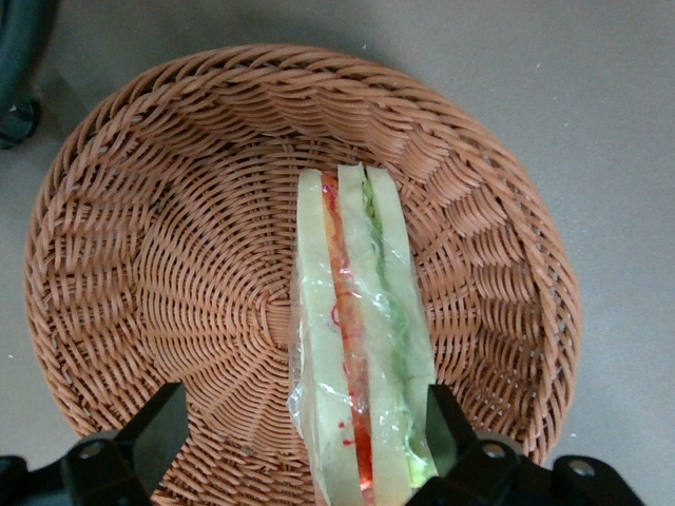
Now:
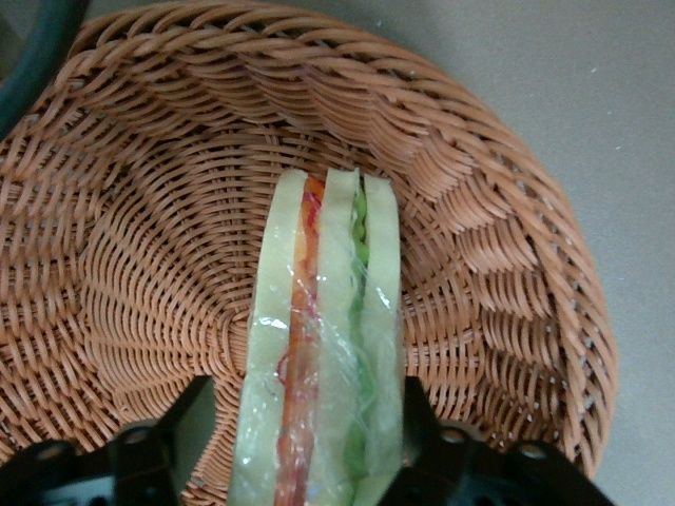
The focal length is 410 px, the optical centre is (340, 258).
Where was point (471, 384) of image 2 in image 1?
[472, 332]
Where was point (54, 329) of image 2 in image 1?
[117, 327]
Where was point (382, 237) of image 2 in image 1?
[385, 213]
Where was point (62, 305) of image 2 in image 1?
[122, 305]
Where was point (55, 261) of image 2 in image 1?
[115, 269]
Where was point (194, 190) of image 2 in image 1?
[227, 195]
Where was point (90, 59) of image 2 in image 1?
[149, 100]
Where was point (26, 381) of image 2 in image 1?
[100, 371]
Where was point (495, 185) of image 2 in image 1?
[467, 161]
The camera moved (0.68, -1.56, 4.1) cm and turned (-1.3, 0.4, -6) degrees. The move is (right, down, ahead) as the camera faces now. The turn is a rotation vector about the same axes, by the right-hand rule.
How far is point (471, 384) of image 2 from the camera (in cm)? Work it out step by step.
Same point in image 1: (472, 332)
Lens distortion: small
With the camera's turn undone = (472, 332) rotated by (1.3, -0.4, 6) degrees = (460, 335)
Shift in y = 335 - 384 = -49 px
Pixels from centre = 335 - 258 = 77 px
Depth = (focal length · move down - pixels from centre · move ahead) / shift = (410 · (-1.56) - 77 · 4.1) / (-49) = (-639.6 - 315.7) / (-49) = -955.3 / (-49) = 19.5 cm
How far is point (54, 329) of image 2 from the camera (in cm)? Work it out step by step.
Same point in image 1: (117, 327)
Lens distortion: small
With the camera's turn undone = (117, 327) rotated by (1.3, -0.4, 6) degrees = (108, 294)
Shift in x = 108 - 54 = 54 px
Pixels from centre = 108 - 340 = -232 px
Depth = (focal length · move right - pixels from centre · move ahead) / shift = (410 · 0.68 - (-232) · 4.1) / 54 = (278.8 - (-951.2)) / 54 = 1230 / 54 = 22.8 cm
